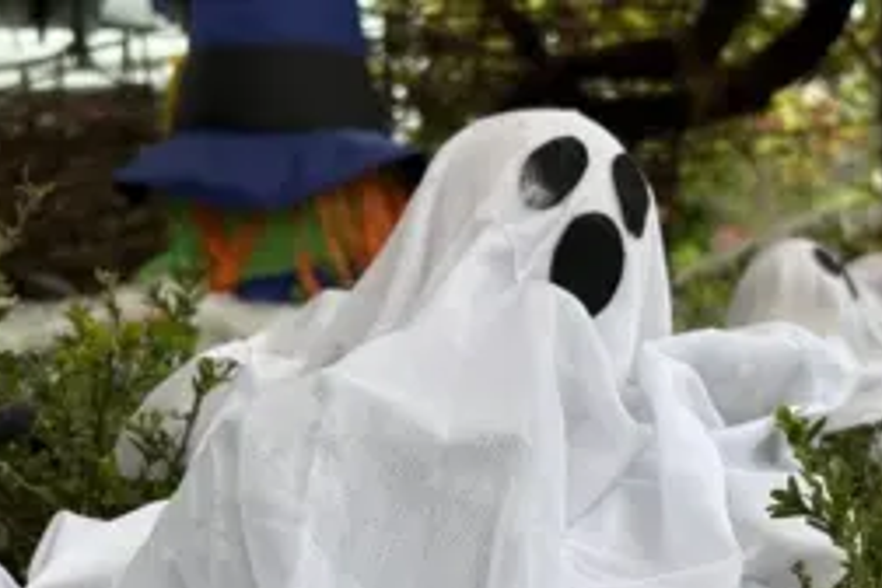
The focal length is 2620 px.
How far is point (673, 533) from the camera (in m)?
2.888
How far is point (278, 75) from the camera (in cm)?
415.0
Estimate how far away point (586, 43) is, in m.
5.593
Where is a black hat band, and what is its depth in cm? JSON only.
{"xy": [278, 89], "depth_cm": 414.8}
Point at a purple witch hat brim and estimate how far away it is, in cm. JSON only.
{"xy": [260, 166], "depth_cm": 407.0}
